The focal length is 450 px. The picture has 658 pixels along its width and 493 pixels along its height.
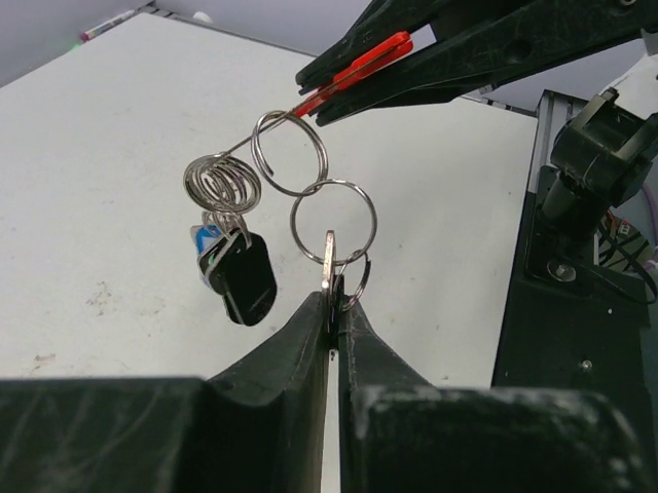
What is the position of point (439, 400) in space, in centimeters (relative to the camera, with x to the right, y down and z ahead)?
(0.8, 1.1, 3.2)

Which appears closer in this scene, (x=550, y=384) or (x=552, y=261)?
(x=550, y=384)

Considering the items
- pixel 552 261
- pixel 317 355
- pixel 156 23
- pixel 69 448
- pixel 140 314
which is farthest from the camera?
pixel 156 23

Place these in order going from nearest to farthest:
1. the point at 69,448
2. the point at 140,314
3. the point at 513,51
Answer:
the point at 69,448, the point at 513,51, the point at 140,314

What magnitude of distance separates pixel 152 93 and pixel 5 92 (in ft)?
0.625

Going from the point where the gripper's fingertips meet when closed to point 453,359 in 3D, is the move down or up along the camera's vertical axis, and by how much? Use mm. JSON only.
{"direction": "down", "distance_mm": 81}

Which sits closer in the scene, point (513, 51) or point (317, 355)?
point (317, 355)

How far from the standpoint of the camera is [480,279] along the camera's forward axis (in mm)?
447

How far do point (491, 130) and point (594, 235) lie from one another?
8.74 inches

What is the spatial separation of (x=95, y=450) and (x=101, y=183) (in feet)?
1.788

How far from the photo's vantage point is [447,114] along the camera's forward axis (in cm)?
65.1

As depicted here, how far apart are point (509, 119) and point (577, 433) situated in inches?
27.67

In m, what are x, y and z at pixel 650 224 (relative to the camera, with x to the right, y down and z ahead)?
(0.391, -0.027, 0.517)

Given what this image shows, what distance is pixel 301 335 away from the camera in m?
0.104

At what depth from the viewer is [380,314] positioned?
1.357ft

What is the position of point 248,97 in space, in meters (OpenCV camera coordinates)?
(-0.115, -0.215, 0.648)

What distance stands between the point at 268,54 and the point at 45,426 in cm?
78.0

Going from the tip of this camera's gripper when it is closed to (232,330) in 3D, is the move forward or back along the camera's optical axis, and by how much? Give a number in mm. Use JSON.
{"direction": "forward", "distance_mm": 247}

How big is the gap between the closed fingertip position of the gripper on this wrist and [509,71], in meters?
0.108

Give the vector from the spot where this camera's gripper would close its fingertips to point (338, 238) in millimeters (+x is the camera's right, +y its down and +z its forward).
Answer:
(9, -27, 325)

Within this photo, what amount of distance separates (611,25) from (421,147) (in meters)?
0.462

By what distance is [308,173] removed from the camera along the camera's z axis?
542 mm

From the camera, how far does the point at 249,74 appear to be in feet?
2.262

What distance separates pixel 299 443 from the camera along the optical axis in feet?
0.236

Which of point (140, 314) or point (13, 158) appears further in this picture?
point (13, 158)

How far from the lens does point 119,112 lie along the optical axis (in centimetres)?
60.5

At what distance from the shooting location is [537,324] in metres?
0.413
